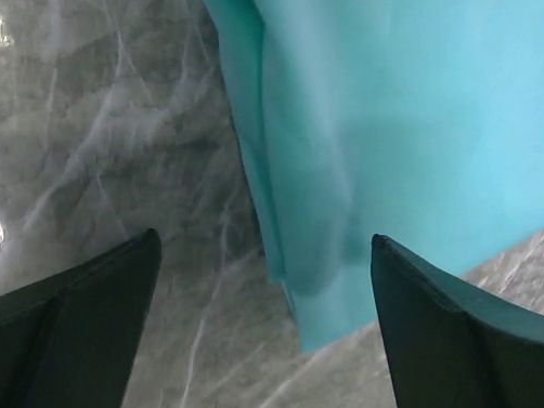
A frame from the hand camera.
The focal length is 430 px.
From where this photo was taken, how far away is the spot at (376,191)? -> The camera sees the spot at (376,191) at a depth of 160 millimeters.
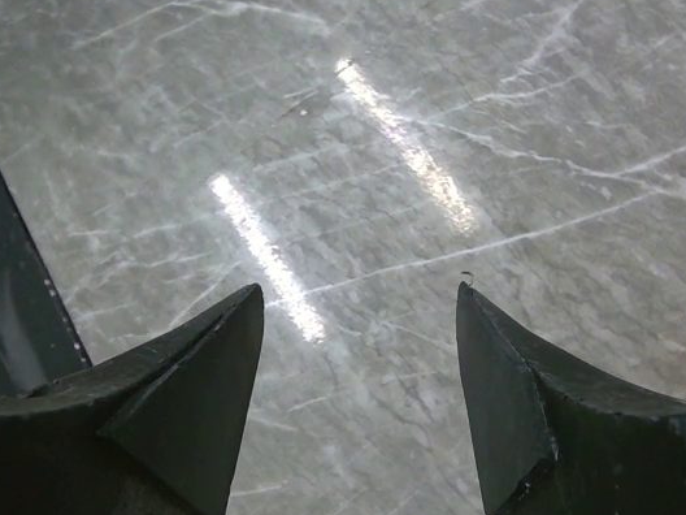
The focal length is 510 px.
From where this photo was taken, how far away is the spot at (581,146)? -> The camera sees the spot at (581,146) at a depth of 339 millimeters.
